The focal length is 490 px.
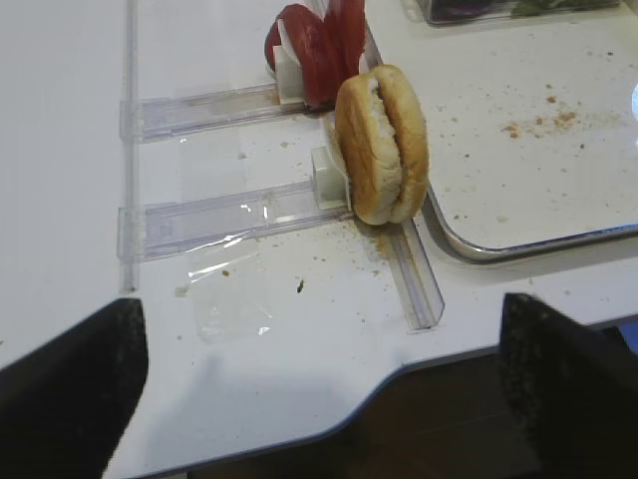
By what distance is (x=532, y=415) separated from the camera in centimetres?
10.4

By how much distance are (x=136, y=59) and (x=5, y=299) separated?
0.220 metres

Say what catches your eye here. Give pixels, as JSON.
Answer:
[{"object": "clear plastic rail", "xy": [234, 214]}]

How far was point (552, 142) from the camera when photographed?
1.154 ft

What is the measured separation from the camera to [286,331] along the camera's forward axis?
0.932ft

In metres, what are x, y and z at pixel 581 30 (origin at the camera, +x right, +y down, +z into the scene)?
(0.220, -0.157, 0.415)

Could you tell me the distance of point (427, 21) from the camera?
42.8cm

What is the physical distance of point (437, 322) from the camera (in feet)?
0.934

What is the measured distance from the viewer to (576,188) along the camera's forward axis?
1.081 ft

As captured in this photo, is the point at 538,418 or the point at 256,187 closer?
the point at 538,418

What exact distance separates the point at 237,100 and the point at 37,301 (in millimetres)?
199

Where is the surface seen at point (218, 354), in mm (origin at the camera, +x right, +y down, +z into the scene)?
(-57, 78, 278)

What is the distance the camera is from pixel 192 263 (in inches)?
12.18

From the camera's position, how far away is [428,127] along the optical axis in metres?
0.362

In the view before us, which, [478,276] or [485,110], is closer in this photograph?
[478,276]

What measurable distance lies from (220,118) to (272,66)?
0.057 meters

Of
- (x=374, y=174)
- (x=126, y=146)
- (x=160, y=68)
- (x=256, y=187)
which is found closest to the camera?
(x=374, y=174)

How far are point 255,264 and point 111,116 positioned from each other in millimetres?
177
